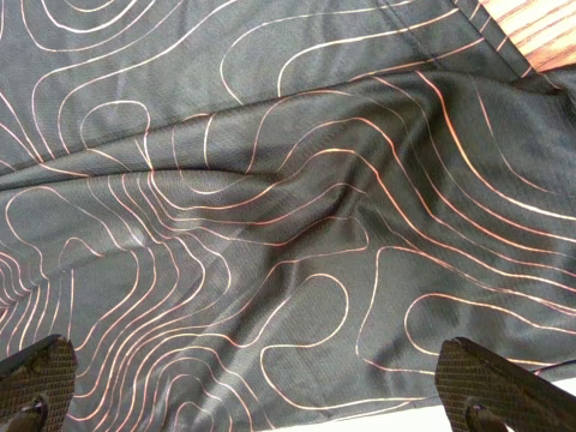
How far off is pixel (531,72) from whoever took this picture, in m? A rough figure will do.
0.16m
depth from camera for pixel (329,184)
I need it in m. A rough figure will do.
0.19m
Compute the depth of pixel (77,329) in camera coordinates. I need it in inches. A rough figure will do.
10in
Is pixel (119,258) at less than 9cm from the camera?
no
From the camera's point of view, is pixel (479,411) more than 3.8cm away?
yes
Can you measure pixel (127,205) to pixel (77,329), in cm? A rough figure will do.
11cm
